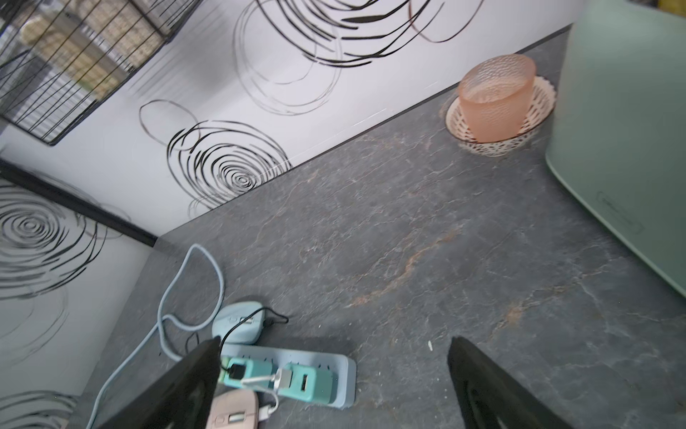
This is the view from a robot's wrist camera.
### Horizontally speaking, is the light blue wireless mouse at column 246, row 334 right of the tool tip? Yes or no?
no

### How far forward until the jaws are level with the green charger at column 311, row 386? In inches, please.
Along the tool axis, the green charger at column 311, row 386 sits beyond the tool tip by 2.7 in.

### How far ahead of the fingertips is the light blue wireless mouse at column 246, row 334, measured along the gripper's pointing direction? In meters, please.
The approach-axis offset between the TCP and the light blue wireless mouse at column 246, row 334 is 0.180 m.

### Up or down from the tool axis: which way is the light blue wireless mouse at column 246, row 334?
For pointing at the light blue wireless mouse at column 246, row 334, the required vertical shift in the gripper frame is down.

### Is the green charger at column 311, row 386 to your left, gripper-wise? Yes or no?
yes

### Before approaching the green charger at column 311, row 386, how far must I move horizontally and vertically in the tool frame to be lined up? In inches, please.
The in-plane displacement from the gripper axis to the green charger at column 311, row 386 amounts to 0.9 in left and 5.6 in down.

